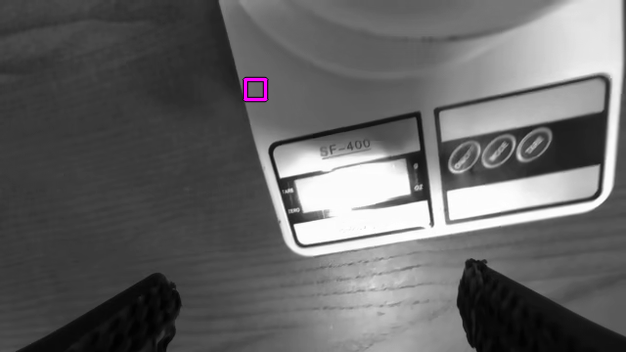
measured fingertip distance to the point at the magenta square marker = 8.6 centimetres
